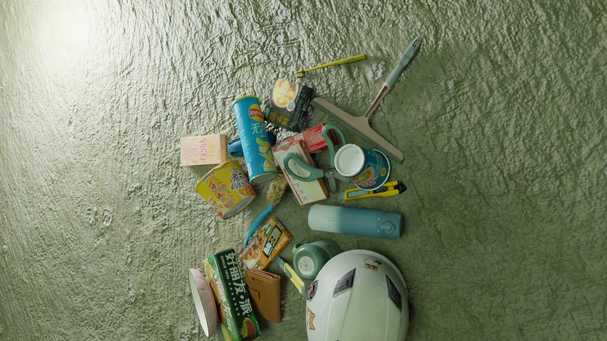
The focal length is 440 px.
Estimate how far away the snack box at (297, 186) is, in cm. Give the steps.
Edges: (286, 144), (315, 202)
Physical size across the line of sight: about 15.4 cm
Apparent size = sqrt((315 - 286)^2 + (202 - 144)^2) = 65 px
Distance = focal length * physical size / apparent size = 440 * 15.4 / 65 = 104.2 cm
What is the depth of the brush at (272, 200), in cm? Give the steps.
Edges: (280, 174), (245, 248)
Physical size across the line of sight: about 21.2 cm
Apparent size = sqrt((280 - 245)^2 + (248 - 174)^2) = 82 px
Distance = focal length * physical size / apparent size = 440 * 21.2 / 82 = 113.8 cm
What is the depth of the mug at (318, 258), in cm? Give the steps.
Edges: (292, 252), (341, 252)
Physical size across the line of sight: about 11.7 cm
Apparent size = 341 - 292 = 49 px
Distance = focal length * physical size / apparent size = 440 * 11.7 / 49 = 105.1 cm
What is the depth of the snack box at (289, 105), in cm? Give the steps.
Edges: (297, 83), (280, 127)
Physical size across the line of sight: about 11.7 cm
Apparent size = sqrt((297 - 280)^2 + (127 - 83)^2) = 47 px
Distance = focal length * physical size / apparent size = 440 * 11.7 / 47 = 109.5 cm
